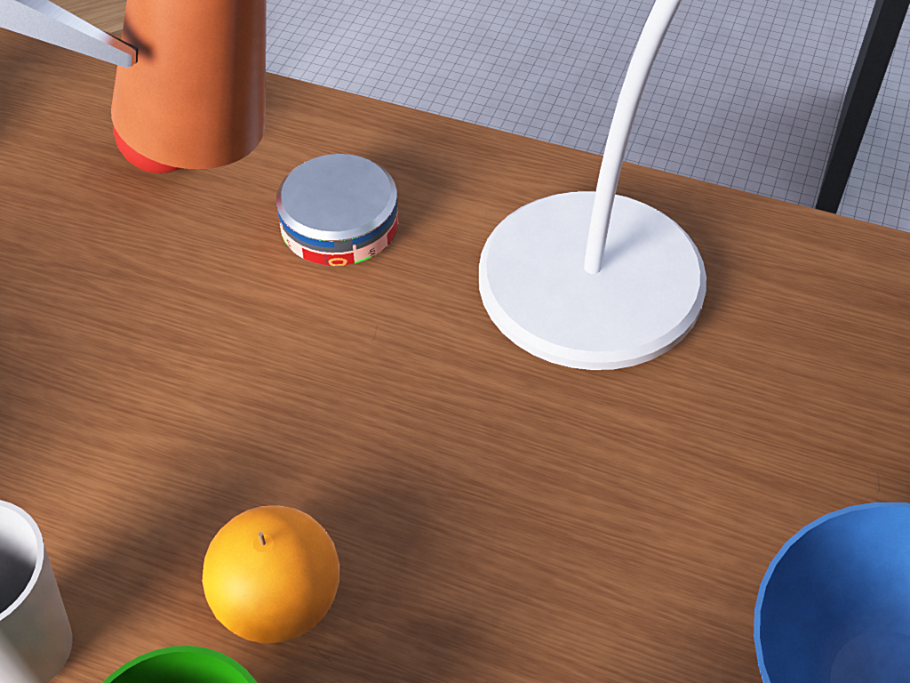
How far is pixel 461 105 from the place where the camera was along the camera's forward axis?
2.080m

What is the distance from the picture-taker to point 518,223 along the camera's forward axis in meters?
0.835

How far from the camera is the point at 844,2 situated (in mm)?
2252

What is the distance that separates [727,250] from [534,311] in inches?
6.23

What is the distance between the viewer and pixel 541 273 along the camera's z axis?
0.806 m

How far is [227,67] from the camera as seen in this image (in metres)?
0.517

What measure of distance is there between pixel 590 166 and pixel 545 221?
0.086m

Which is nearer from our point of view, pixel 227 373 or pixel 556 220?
pixel 227 373

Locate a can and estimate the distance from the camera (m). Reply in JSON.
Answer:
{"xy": [338, 210], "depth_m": 0.820}

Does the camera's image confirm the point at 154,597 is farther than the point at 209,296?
No

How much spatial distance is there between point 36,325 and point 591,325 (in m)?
0.374

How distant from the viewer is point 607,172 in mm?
729

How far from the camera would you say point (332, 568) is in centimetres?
63.9

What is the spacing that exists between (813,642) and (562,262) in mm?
298

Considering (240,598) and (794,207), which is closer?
(240,598)

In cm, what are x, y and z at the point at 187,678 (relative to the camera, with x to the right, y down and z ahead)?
(-13.3, 16.8, 59.1)

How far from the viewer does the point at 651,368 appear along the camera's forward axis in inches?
30.63

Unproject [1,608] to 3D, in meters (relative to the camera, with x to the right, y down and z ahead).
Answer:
(-0.255, 0.150, 0.667)
